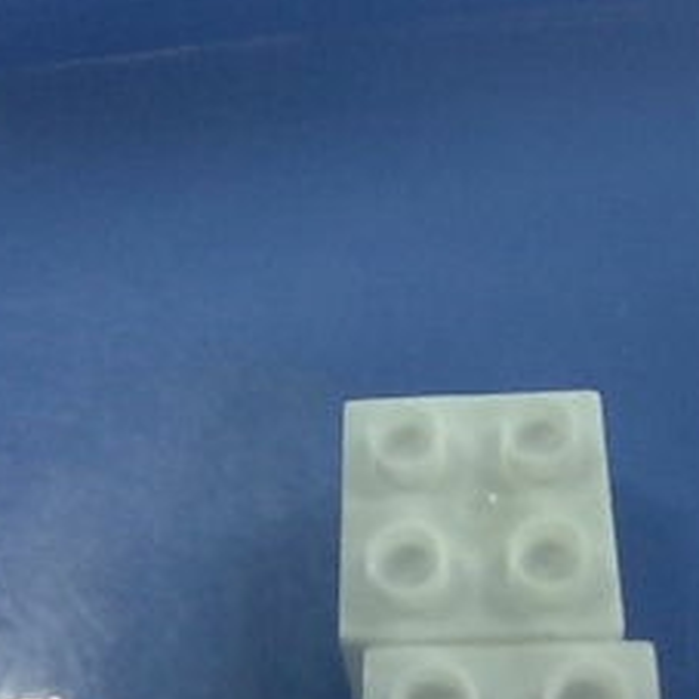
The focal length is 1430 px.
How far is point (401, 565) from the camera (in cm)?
16.3
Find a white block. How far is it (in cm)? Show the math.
Location: (472, 494)
Opposite edges: (343, 546), (609, 518)
Apparent size = sqrt((609 - 343)^2 + (546 - 518)^2) = 267 px
Actual size ≈ 3.1 cm
Depth = focal length * actual size / apparent size = 1430 * 3.1 / 267 = 16.6 cm
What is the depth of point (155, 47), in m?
0.248
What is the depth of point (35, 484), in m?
0.197
